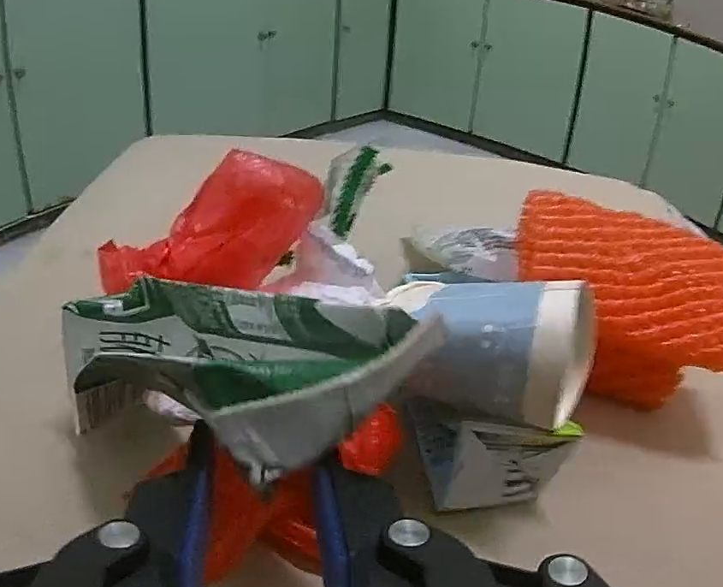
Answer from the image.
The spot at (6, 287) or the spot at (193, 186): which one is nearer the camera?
the spot at (6, 287)
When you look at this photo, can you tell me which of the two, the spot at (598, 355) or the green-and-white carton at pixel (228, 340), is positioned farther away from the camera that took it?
the spot at (598, 355)
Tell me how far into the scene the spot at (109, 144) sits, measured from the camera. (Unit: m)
1.338 meters
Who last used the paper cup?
The photo can't show who last used the cup.
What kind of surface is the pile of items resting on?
A beige tabletop
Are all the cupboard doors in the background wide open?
No, they're closed
